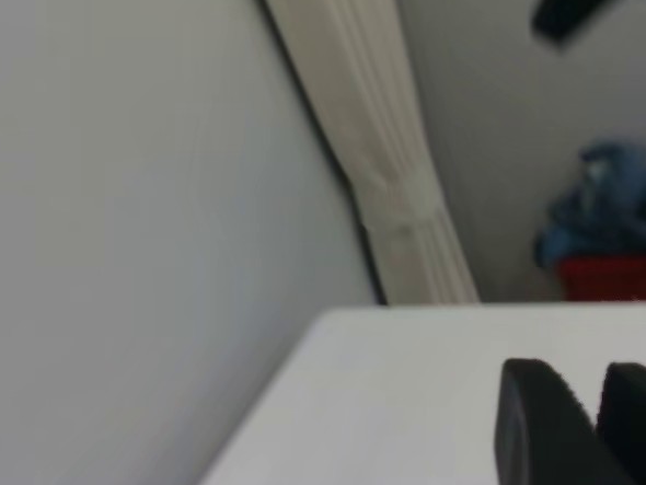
- the spot at pixel (x=76, y=203) depth estimate: 0.83 metres
- the red box @ (x=611, y=278) depth from viewpoint: 1.51 metres
- depth to the cream curtain @ (x=388, y=150): 1.26 metres
- the spot at pixel (x=356, y=117) distance from the red box @ (x=611, y=278): 0.72 metres
- the spot at pixel (x=303, y=351) depth: 1.04 metres
- less depth (the spot at pixel (x=356, y=117) vs the blue cloth @ (x=611, y=211)): the spot at pixel (x=356, y=117)
- the spot at pixel (x=413, y=131) range from camera: 1.35 metres
- farther one between the spot at pixel (x=592, y=235) and the spot at pixel (x=104, y=77): the spot at pixel (x=592, y=235)
